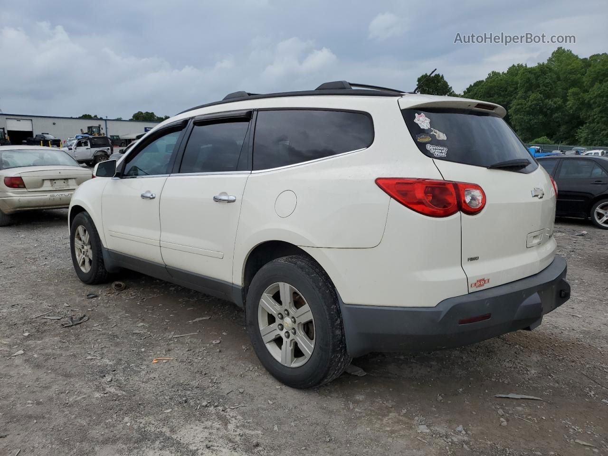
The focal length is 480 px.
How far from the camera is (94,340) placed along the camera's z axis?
12.6 feet

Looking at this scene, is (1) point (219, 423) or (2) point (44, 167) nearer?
(1) point (219, 423)

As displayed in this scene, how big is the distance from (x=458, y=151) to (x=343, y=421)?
1.62 meters

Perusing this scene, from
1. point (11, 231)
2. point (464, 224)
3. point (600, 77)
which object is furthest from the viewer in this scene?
point (600, 77)

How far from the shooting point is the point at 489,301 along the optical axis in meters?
2.52

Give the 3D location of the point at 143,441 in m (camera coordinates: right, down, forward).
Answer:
(-0.83, 1.11, 2.52)

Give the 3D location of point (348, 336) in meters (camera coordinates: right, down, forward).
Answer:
(0.25, 0.60, 2.68)

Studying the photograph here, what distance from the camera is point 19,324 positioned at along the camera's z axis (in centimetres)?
417

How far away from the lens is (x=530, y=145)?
45.0 meters

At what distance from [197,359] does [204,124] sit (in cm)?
180

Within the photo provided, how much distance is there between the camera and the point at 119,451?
244 cm

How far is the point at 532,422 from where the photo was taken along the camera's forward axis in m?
2.69

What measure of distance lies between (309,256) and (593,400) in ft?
6.33

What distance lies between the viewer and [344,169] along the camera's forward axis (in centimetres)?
271

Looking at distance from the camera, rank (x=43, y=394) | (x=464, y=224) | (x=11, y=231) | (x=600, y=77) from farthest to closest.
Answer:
(x=600, y=77), (x=11, y=231), (x=43, y=394), (x=464, y=224)

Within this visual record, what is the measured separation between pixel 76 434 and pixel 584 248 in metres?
7.65

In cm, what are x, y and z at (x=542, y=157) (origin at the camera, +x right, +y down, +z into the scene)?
(548, -162, 1112)

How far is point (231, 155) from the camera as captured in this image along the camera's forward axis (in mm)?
3492

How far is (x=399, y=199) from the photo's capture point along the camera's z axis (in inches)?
97.4

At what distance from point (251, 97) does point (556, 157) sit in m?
9.28

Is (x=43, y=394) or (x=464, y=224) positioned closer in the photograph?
(x=464, y=224)

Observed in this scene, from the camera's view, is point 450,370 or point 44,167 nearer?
point 450,370

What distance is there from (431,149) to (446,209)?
1.18ft
